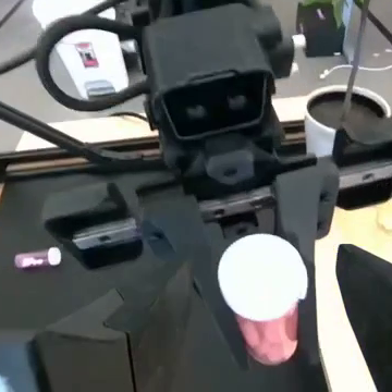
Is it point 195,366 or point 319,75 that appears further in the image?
point 319,75

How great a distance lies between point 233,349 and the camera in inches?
5.55

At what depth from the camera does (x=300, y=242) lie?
15.3 cm

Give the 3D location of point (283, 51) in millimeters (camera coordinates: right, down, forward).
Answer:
(39, -63, 152)

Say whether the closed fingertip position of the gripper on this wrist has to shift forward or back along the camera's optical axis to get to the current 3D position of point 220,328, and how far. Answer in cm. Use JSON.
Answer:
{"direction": "forward", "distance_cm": 3.8}

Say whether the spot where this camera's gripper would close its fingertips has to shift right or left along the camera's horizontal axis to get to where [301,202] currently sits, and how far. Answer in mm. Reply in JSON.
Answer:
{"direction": "right", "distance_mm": 27}

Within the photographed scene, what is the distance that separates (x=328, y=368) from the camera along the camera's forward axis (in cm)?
28.8

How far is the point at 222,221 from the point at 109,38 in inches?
95.61

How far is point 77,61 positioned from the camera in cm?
236.1

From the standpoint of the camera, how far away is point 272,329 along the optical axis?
102 millimetres

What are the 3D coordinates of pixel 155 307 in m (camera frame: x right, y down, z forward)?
(-0.008, 0.022, 0.070)

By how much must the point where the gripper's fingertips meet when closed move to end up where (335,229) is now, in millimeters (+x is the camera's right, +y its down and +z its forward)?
(134, 18, 272)

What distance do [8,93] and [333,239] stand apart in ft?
9.142

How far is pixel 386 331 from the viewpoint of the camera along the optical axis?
0.243ft

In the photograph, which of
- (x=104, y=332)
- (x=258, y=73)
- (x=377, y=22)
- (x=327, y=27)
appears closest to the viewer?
(x=104, y=332)

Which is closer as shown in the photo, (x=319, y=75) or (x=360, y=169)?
(x=360, y=169)

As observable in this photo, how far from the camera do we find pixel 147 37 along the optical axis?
146 mm

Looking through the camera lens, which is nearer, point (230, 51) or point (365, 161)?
point (230, 51)

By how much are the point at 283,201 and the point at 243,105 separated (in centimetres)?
4.7

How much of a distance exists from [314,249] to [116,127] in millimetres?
714

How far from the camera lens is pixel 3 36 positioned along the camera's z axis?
3.344m

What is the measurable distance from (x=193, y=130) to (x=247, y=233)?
6.8 centimetres

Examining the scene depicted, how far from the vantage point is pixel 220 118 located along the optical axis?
0.160 metres

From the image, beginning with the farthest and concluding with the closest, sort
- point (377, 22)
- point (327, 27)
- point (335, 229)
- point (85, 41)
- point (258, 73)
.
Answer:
point (377, 22), point (327, 27), point (85, 41), point (335, 229), point (258, 73)

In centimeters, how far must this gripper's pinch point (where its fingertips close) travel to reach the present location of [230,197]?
7.8

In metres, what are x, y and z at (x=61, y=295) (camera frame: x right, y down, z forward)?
(-0.199, 0.149, 0.545)

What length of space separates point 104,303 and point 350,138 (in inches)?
5.53
